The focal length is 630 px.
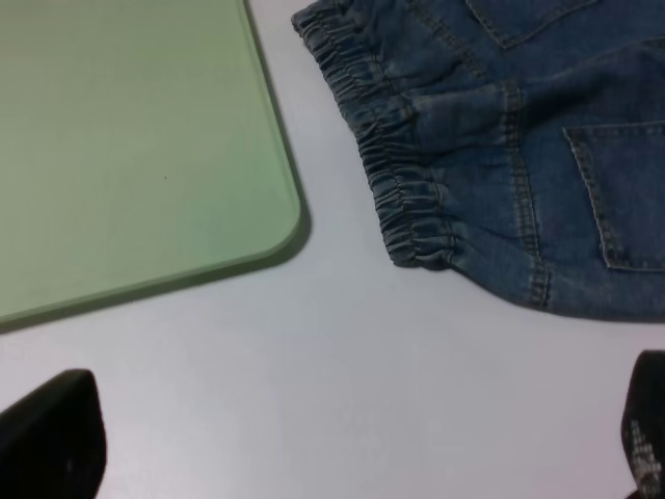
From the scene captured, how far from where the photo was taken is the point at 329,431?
0.345m

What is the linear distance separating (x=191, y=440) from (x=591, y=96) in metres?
0.346

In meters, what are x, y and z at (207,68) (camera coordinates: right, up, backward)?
(-0.095, 0.138, -0.489)

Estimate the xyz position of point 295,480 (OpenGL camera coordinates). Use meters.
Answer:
(-0.019, -0.122, -0.333)

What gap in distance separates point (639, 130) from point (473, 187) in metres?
0.123

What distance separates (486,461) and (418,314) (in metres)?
0.089

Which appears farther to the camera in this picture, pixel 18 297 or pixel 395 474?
pixel 18 297

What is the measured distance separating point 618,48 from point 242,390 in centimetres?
35.8

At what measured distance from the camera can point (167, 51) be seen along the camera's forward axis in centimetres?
50.0

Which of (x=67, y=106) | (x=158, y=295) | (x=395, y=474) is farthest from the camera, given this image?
(x=67, y=106)

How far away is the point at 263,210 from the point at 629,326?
23.3cm

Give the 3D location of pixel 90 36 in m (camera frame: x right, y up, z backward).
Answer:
(-0.193, 0.169, -0.514)

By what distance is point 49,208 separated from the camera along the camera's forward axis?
429mm

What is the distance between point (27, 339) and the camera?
38.3 cm

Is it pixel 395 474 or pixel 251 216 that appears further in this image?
pixel 251 216

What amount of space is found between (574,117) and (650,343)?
0.165 metres

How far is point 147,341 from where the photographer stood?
37.8cm

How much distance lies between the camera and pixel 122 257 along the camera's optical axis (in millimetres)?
406

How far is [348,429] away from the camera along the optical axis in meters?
0.345

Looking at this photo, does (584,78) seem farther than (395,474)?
Yes

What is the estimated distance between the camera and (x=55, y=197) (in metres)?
0.433

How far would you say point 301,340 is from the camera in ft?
1.224

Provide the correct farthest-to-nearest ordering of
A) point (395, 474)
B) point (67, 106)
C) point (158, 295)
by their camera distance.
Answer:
point (67, 106), point (158, 295), point (395, 474)
